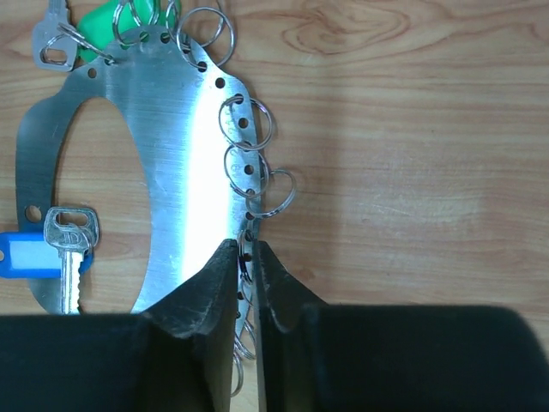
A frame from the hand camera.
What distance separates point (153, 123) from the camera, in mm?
154
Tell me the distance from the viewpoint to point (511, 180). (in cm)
14.5
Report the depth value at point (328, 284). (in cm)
16.3
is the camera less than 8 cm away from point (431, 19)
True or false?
False
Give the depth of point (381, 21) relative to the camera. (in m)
0.138
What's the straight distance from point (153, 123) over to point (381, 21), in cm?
9.8
